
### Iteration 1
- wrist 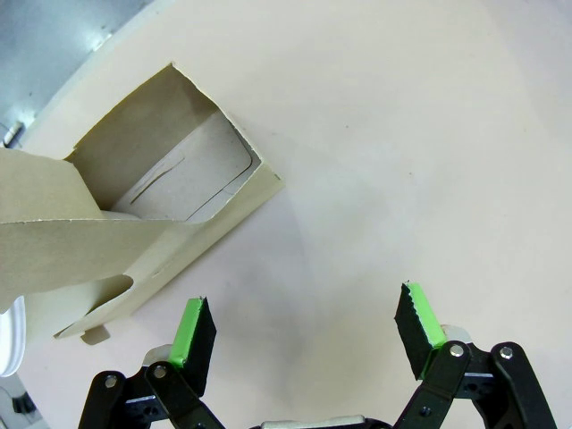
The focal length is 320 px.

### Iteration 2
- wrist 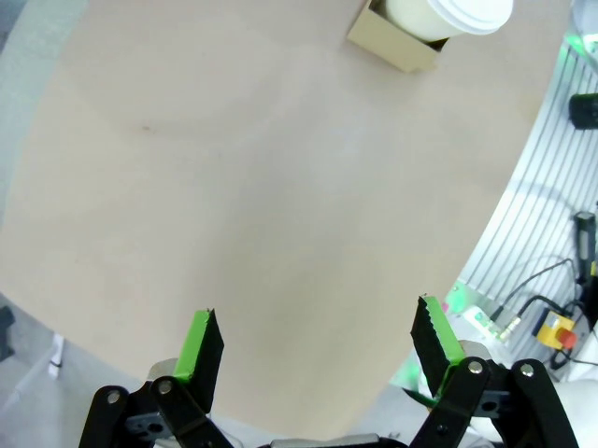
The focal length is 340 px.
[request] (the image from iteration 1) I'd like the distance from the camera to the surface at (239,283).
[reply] Maybe 24.5 centimetres.
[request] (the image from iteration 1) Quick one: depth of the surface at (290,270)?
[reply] It's 24.0 centimetres away.
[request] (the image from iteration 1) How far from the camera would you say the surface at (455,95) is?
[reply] It's 22.7 centimetres away.
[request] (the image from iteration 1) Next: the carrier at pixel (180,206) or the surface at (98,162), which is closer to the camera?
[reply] Looks like the surface at (98,162).
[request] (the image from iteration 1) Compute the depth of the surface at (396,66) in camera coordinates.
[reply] Maybe 23.5 centimetres.
